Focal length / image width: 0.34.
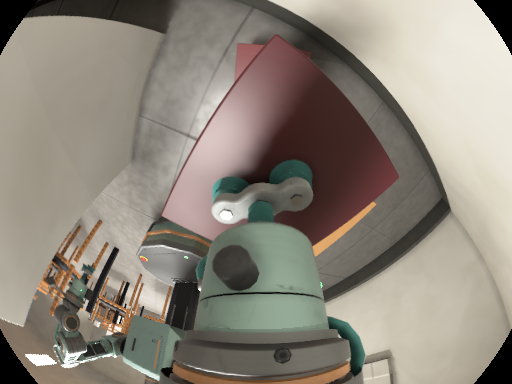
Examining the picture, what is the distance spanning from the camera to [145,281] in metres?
1.669

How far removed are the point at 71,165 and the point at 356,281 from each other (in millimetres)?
1978

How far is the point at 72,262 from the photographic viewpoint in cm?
204.1

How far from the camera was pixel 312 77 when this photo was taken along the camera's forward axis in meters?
0.085

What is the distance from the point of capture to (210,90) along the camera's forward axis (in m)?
0.535

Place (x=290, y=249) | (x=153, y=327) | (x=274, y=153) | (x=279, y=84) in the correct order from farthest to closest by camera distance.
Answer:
(x=153, y=327) > (x=274, y=153) > (x=279, y=84) > (x=290, y=249)

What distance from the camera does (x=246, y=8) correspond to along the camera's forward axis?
1.139ft

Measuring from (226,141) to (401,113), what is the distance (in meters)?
0.726

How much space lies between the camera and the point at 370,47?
245 mm

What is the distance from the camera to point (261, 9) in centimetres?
34.0

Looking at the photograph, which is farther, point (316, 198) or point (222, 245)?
point (316, 198)

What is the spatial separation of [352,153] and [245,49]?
385 millimetres

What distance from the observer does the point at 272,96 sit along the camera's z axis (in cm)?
9.4

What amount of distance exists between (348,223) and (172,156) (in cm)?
78.1

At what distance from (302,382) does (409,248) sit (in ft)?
5.222

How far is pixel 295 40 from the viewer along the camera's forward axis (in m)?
0.419

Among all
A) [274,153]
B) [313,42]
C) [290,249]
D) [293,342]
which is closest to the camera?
[293,342]

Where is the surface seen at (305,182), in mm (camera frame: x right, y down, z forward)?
(31, -6, 108)

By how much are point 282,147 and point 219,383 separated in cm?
12.1

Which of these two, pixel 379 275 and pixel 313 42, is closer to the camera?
pixel 313 42

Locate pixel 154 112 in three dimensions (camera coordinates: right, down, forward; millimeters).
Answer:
(-408, -319, 571)

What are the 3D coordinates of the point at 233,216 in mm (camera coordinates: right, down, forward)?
(-16, 17, 120)

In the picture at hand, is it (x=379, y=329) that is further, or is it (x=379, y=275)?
(x=379, y=275)
